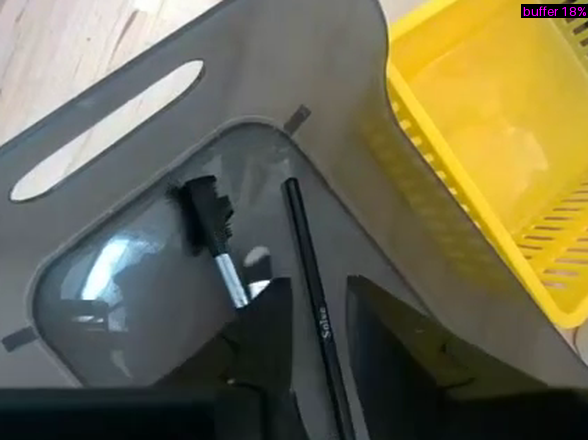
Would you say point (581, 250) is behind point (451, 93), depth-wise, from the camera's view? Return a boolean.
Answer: false
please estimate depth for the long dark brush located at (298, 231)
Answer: 18.3 cm
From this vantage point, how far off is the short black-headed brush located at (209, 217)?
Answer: 16.9 cm
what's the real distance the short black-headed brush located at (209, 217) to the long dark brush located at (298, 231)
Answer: 3.7 cm
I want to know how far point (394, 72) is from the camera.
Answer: 13.4 cm
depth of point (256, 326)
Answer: 7.7 cm
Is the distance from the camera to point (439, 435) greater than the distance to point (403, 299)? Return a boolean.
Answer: false
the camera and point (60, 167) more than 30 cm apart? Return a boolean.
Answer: false
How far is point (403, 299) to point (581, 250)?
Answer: 7.0 cm
